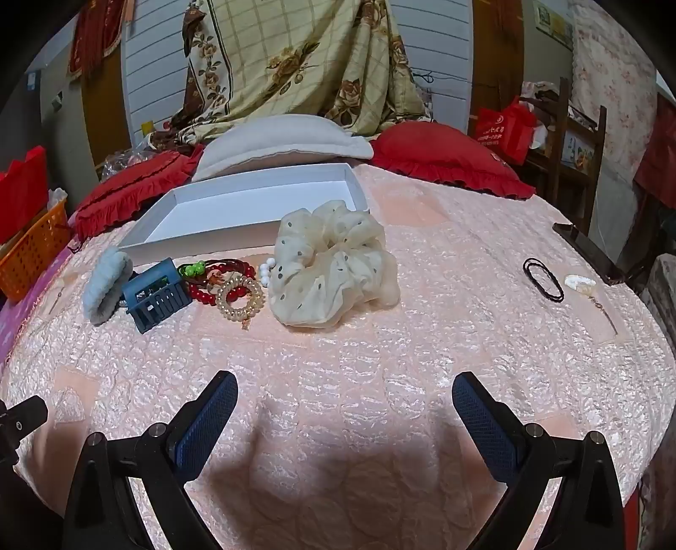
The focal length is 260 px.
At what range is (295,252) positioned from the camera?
0.672 feet

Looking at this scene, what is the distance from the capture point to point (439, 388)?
153mm

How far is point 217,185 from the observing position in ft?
1.317

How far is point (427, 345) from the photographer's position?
7.03 inches

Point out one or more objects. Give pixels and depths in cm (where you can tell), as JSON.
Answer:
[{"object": "dark phone", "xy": [590, 252]}, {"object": "cream dotted scrunchie", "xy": [334, 262], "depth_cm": 18.9}, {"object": "white pillow", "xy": [283, 142], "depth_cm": 43.8}, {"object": "clear spiral hair tie", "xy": [239, 298]}, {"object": "light-blue fluffy hair clip", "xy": [104, 290]}, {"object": "small pale clip", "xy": [579, 282]}]

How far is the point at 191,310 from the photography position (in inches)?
8.28

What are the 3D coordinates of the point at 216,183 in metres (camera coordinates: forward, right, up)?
(0.399, -0.223, 0.212)

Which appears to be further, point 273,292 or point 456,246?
point 456,246

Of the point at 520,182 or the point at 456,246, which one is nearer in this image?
the point at 456,246

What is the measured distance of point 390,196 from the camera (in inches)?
14.09

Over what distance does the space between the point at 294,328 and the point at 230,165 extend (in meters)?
0.426

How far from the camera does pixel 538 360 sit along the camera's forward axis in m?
0.160

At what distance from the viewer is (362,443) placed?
0.430ft

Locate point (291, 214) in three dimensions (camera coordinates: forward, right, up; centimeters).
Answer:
(23.4, -4.6, 8.2)

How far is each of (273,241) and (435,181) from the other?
1.113ft

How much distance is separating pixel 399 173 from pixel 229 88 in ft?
2.984

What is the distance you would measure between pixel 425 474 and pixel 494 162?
1.794 ft

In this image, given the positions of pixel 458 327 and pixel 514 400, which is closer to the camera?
pixel 514 400
